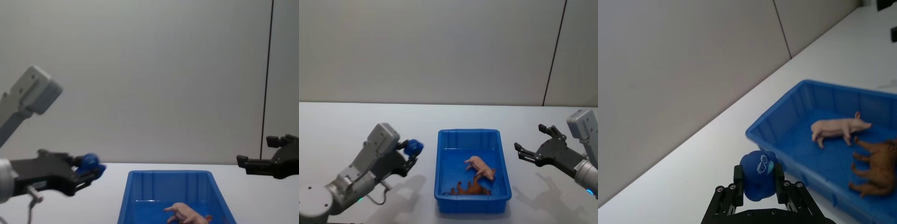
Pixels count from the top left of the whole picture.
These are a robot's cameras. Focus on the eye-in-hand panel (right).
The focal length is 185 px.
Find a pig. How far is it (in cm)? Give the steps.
Pixel: (840, 128)
Edge pixels: (811, 137), (871, 125)
Apparent size = √((871 - 811)² + (137 - 125)²) = 61 px
Real size ≈ 9.5 cm
Distance from the camera = focal length × real size / apparent size = 185 × 9.5 / 61 = 28.8 cm
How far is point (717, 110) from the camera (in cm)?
55.1
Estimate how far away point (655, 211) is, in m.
0.35
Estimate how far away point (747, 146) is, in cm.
39.7
